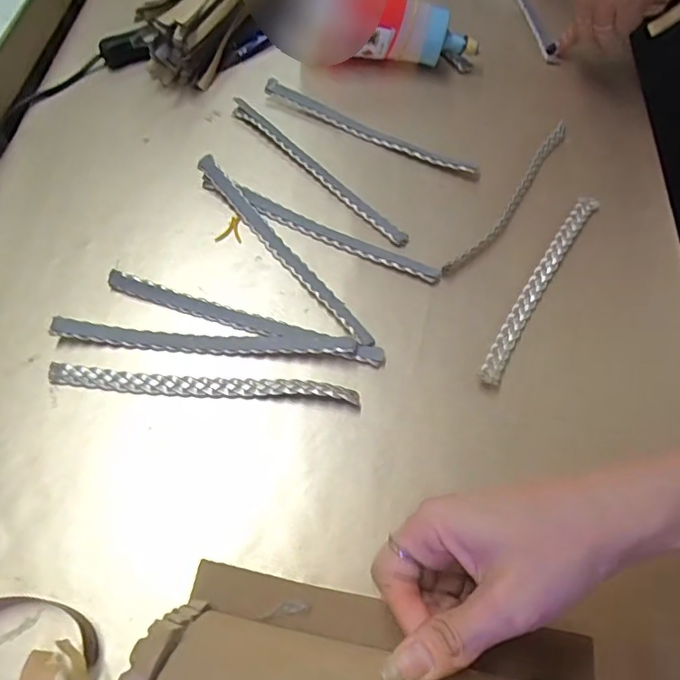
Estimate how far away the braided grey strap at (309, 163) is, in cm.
43.5
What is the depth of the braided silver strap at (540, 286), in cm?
39.5
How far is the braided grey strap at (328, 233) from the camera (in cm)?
40.8
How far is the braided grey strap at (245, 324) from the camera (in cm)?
36.5
